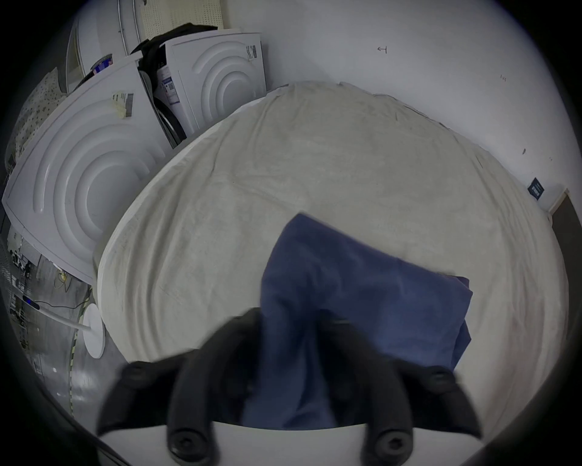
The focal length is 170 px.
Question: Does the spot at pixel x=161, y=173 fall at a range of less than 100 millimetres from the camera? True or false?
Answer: False

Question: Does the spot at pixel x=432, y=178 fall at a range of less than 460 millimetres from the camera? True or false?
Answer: True

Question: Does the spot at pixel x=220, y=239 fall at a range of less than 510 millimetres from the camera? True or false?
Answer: True

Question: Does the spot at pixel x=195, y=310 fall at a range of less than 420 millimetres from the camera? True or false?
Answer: True

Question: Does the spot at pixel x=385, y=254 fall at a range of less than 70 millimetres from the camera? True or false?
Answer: False

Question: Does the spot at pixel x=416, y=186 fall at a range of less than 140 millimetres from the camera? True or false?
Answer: False

